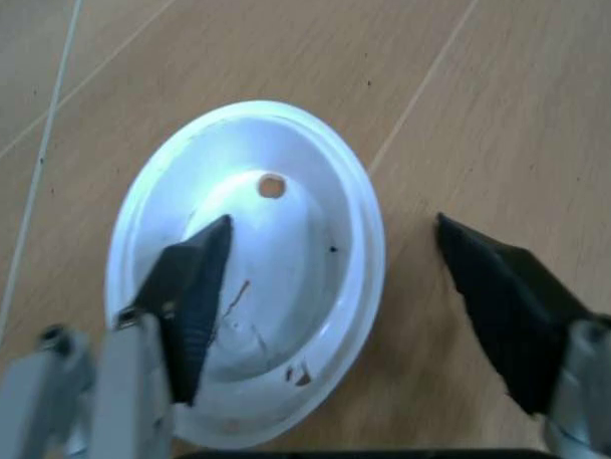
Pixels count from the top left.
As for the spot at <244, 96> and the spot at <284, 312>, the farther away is the spot at <244, 96>.
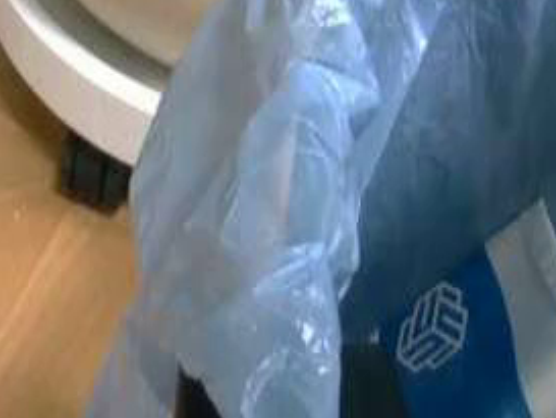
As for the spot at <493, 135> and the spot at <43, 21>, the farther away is the spot at <43, 21>.
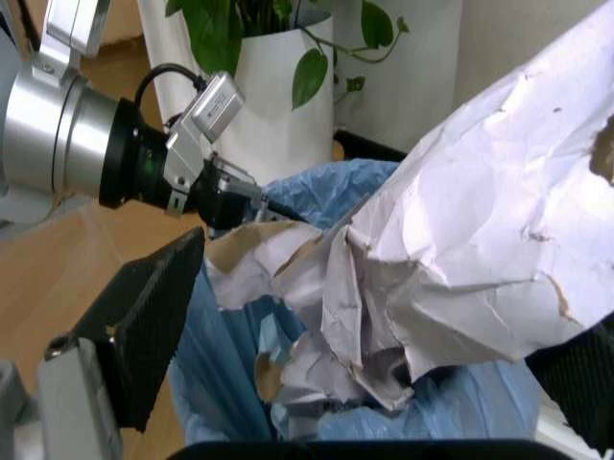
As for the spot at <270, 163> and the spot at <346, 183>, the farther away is the spot at <270, 163>.
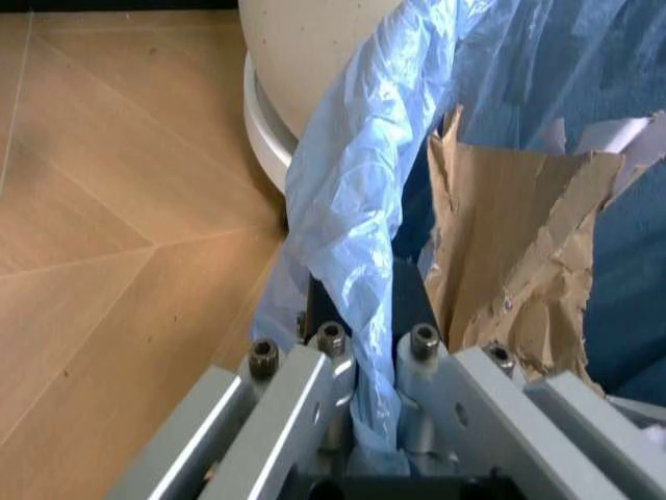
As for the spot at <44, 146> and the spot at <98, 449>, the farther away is the spot at <44, 146>.
